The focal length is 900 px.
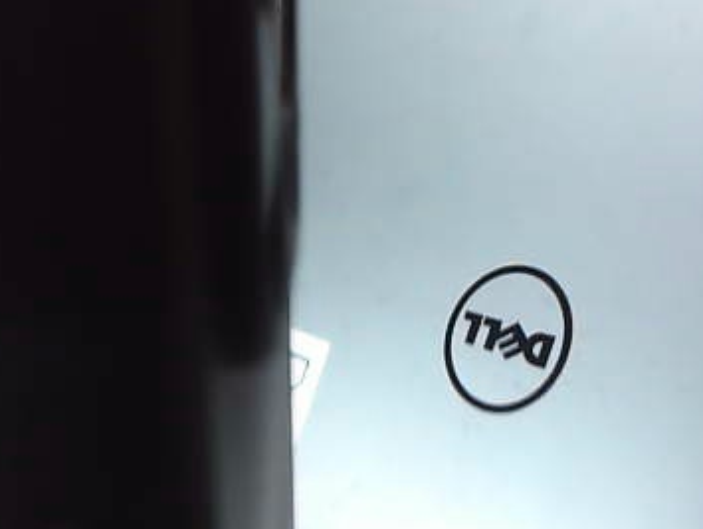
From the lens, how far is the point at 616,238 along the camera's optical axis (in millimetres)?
226

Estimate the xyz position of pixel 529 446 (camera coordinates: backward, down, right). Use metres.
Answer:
(-0.225, 0.046, 0.045)

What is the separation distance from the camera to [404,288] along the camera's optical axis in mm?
272

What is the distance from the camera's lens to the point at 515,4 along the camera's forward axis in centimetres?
27.4

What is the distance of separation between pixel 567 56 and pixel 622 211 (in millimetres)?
52

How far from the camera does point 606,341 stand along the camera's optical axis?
21.9cm

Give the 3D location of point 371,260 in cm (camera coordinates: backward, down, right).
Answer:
(-28.6, -0.1, 0.6)

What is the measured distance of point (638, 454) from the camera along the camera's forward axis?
20.4 cm

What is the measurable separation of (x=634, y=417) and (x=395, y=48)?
0.505 feet

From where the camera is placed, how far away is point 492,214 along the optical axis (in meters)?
0.257

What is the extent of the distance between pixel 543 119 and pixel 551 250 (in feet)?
0.128

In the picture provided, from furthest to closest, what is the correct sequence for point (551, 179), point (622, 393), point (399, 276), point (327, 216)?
point (327, 216), point (399, 276), point (551, 179), point (622, 393)

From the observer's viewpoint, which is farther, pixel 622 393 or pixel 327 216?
pixel 327 216

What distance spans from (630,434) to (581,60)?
10.3cm

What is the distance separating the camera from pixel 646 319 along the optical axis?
8.41 inches

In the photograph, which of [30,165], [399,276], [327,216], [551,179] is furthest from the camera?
[327,216]

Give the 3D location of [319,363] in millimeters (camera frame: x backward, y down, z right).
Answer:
(-289, 32, -10)

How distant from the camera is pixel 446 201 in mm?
271

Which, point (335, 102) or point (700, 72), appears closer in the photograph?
point (700, 72)

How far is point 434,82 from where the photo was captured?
0.289 meters

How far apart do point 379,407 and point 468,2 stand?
12.8 cm

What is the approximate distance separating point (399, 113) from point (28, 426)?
10.08 inches

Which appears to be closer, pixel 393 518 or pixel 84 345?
pixel 84 345
